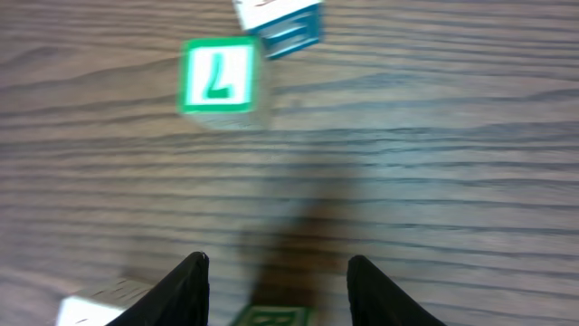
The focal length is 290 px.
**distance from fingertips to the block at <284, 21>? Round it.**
About 9 cm.

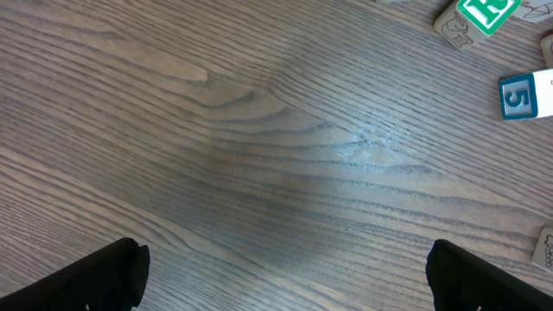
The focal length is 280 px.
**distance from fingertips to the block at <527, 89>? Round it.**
About 20 cm.

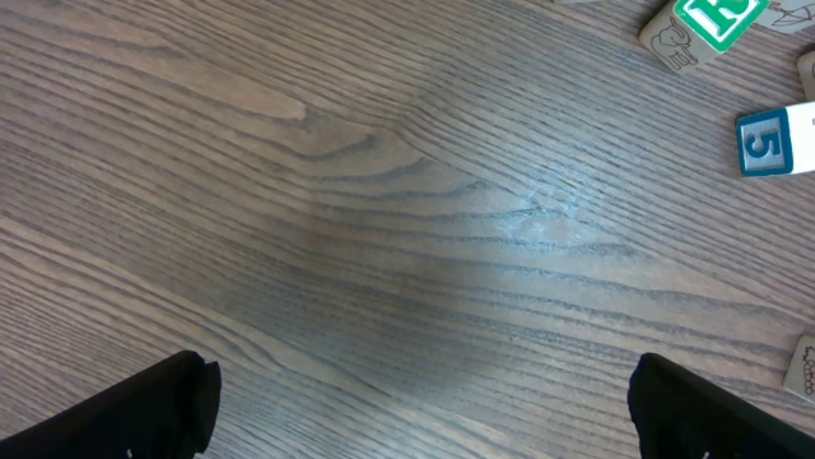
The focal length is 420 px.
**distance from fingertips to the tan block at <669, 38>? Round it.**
About 20 cm.

